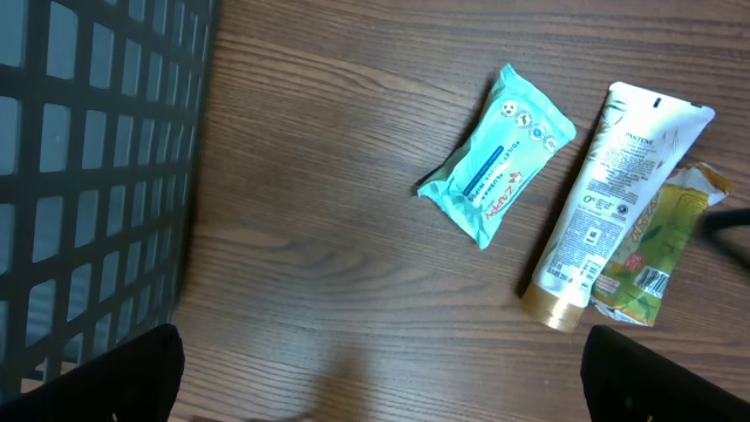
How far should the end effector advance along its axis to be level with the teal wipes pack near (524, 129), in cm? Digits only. 23.2
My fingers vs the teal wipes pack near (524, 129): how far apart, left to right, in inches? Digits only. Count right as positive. 4.7
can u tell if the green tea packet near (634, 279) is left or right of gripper right
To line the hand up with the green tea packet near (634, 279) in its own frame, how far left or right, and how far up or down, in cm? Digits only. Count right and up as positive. [20.7, -10.9]
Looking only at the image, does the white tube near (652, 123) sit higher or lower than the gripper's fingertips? higher
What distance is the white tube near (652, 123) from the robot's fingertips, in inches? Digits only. 12.9
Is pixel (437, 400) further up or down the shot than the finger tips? down
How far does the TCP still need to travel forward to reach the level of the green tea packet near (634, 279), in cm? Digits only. 17.7
